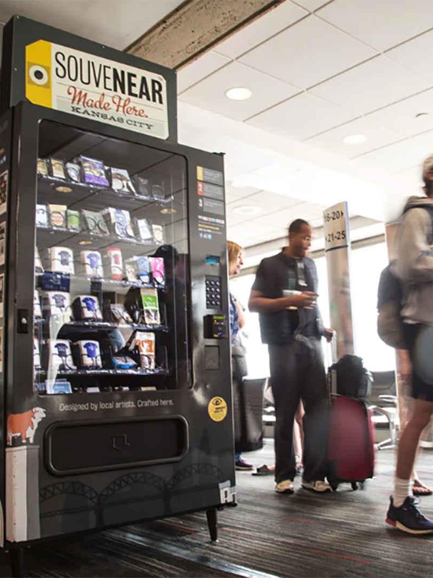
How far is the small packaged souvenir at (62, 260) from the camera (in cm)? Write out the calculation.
Opposite edges: (61, 246), (61, 273)
Physical size ≈ 11.1 cm
Size in the image = 273 − 246 = 27 px
Focal length ≈ 590 px
Distance = focal length × physical size / size in the image = 590 × 11.1 / 27 = 242.6 cm
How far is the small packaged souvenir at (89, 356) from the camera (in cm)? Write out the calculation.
Opposite edges: (73, 354), (100, 355)
Physical size ≈ 11.7 cm
Size in the image = √((100 − 73)² + (355 − 354)²) = 27 px
Distance = focal length × physical size / size in the image = 590 × 11.7 / 27 = 255.7 cm
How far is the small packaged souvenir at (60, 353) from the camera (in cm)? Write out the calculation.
Opposite edges: (61, 339), (62, 371)
Physical size ≈ 12.9 cm
Size in the image = √((62 − 61)² + (371 − 339)²) = 32 px
Distance = focal length × physical size / size in the image = 590 × 12.9 / 32 = 237.8 cm
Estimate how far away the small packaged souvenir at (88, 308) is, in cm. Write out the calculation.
Opposite edges: (71, 308), (100, 308)
Physical size ≈ 12.2 cm
Size in the image = 100 − 71 = 29 px
Distance = focal length × physical size / size in the image = 590 × 12.2 / 29 = 248.2 cm
